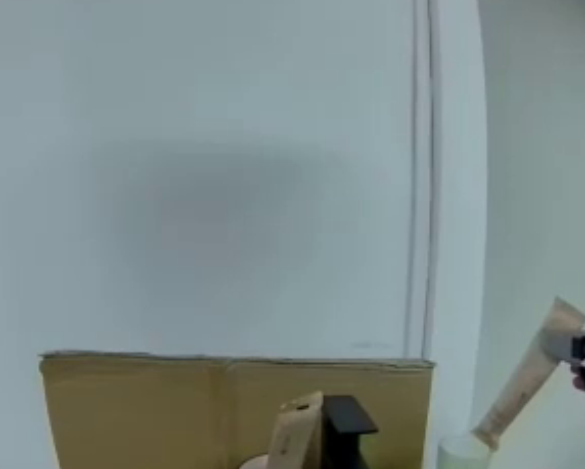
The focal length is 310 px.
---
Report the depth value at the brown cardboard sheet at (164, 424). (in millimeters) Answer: about 387 millimetres
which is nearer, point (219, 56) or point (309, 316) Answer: point (309, 316)
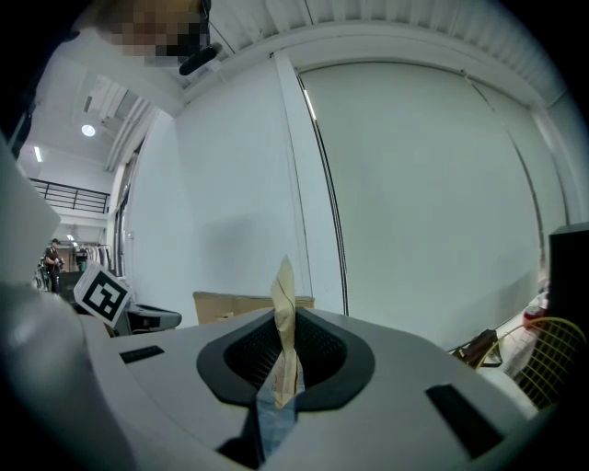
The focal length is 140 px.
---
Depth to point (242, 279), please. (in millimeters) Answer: about 532 millimetres
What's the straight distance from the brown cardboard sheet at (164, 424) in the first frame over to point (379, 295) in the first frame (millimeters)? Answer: about 377 millimetres
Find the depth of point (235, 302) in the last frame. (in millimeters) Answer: about 502 millimetres
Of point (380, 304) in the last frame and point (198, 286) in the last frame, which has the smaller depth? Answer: point (380, 304) in the last frame
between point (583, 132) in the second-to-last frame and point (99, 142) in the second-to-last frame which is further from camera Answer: point (583, 132) in the second-to-last frame
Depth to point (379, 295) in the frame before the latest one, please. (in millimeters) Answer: about 452 millimetres
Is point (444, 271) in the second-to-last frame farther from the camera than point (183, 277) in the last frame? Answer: no
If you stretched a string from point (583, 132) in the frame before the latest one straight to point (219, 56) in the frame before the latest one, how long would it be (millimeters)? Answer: about 969 millimetres
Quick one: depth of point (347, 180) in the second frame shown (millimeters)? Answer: about 568 millimetres
